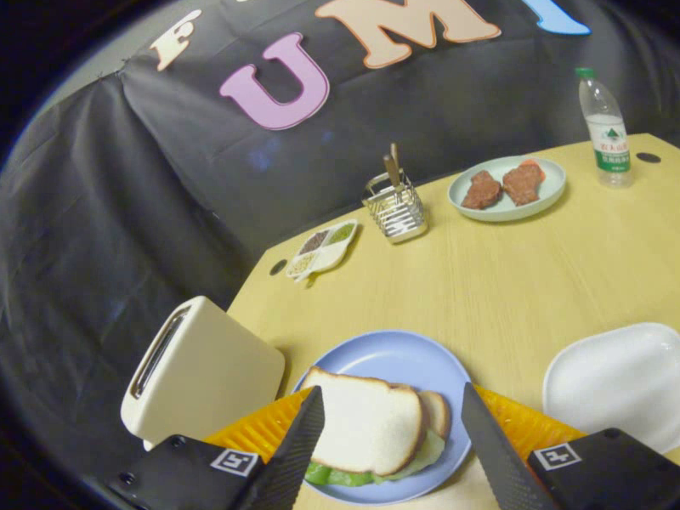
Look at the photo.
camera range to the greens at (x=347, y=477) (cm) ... 16.6
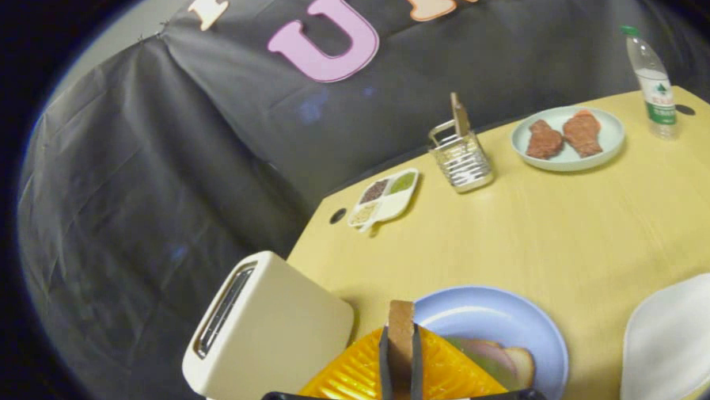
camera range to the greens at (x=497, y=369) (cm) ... 13.7
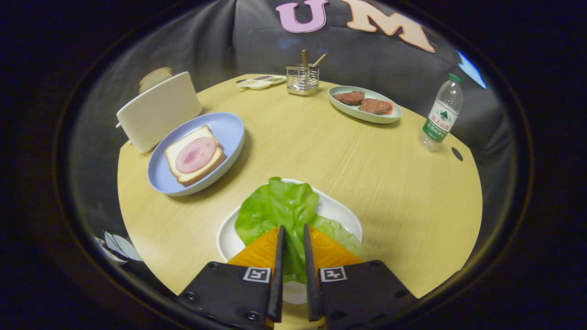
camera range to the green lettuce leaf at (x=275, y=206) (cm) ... 16.0
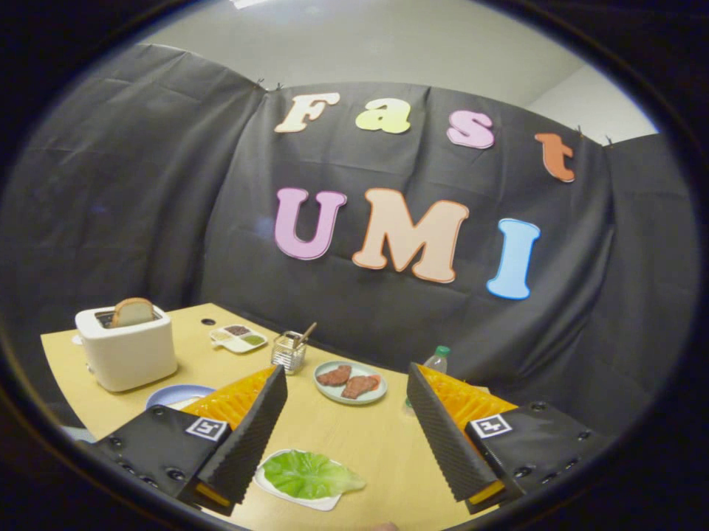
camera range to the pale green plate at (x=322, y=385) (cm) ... 56.4
